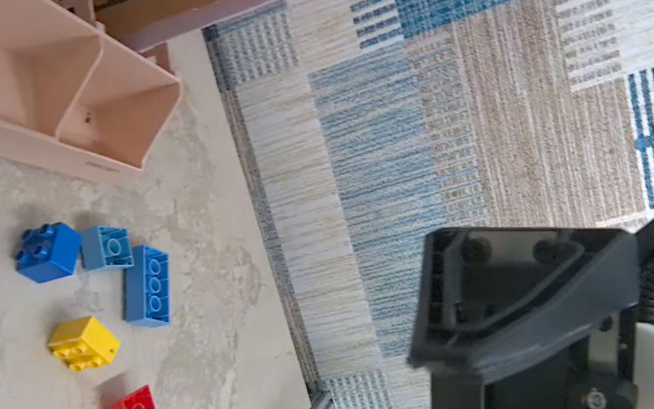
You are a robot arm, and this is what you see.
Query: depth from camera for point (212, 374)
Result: ~562 mm
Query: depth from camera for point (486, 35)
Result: ~669 mm
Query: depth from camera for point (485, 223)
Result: ~685 mm
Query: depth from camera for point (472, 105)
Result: ~681 mm
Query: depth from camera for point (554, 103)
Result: ~641 mm
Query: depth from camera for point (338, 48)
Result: ~746 mm
